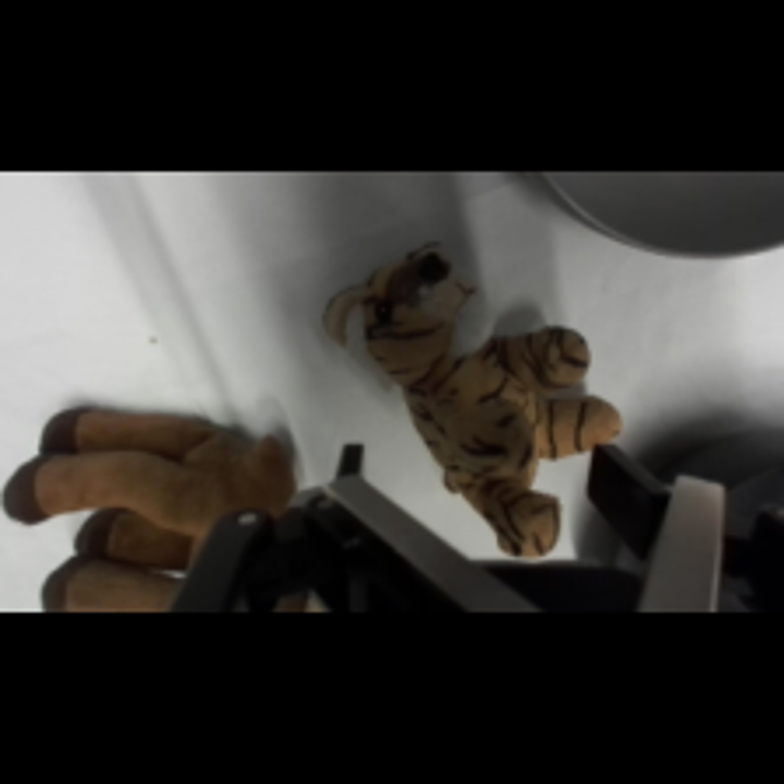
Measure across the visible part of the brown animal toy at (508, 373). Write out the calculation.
Physical size ≈ 7.7 cm
Edge pixels: (424, 439), (565, 329)
Size in pixels = √((565 − 424)² + (439 − 329)²) = 179 px
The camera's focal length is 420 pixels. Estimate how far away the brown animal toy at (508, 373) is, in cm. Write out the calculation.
Distance from the camera = focal length × physical size / size in pixels = 420 × 7.7 / 179 = 18.1 cm
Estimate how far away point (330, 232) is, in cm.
20.7
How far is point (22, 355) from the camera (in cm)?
21.7
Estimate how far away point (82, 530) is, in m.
0.23
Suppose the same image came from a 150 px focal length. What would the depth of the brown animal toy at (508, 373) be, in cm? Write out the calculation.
Distance from the camera = focal length × physical size / size in pixels = 150 × 7.7 / 179 = 6.5 cm
